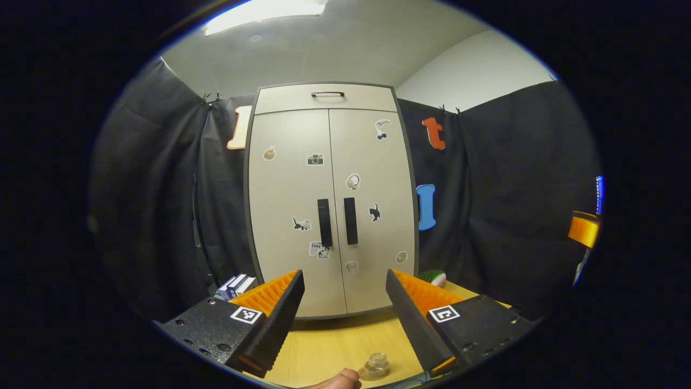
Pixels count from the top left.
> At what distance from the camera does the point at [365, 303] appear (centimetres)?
The picture puts the point at [365, 303] at a depth of 49.9 centimetres.
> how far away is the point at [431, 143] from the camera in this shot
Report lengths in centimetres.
The depth of the point at [431, 143] is 99.2 centimetres.
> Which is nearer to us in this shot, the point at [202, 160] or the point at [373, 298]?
Of the point at [202, 160] and the point at [373, 298], the camera is closer to the point at [373, 298].
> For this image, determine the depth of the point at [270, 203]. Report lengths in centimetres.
Seen from the camera, the point at [270, 203] lies at a depth of 45.9 centimetres.
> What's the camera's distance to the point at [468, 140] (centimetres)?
Along the camera's viewing axis, the point at [468, 140] is 98.9 centimetres out.
